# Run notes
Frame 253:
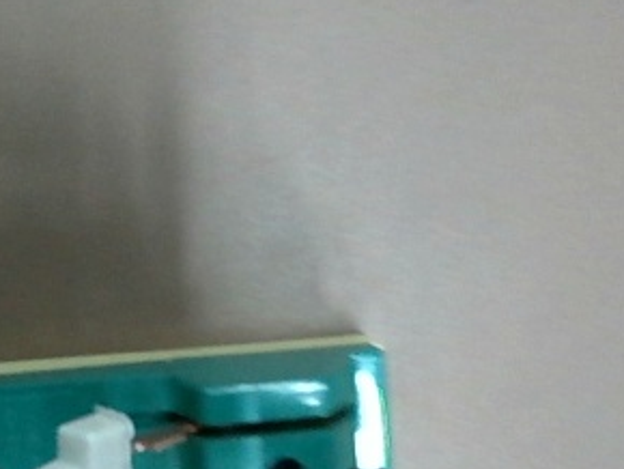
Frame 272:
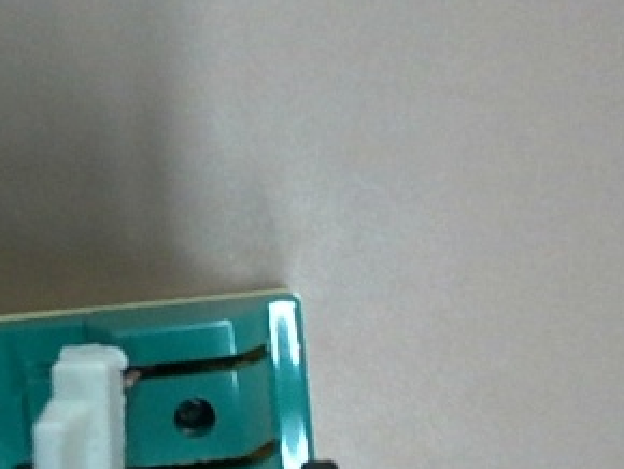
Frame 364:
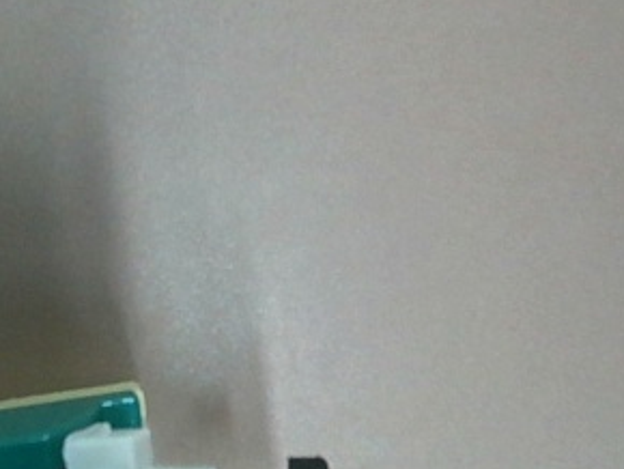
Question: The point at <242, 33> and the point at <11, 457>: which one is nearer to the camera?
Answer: That would be the point at <11, 457>.

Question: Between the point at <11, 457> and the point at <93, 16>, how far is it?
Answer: ~0.111 metres

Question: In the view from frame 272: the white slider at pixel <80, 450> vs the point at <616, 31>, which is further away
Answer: The more distant is the point at <616, 31>.

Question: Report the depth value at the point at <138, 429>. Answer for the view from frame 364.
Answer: 0.163 metres, roughly.

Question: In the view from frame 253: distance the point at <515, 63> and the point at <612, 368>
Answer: Straight line: 0.088 metres.

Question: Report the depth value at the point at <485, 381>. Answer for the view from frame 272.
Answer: Estimated at 0.238 metres.

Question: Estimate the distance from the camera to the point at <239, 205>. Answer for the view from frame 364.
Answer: Roughly 0.212 metres.

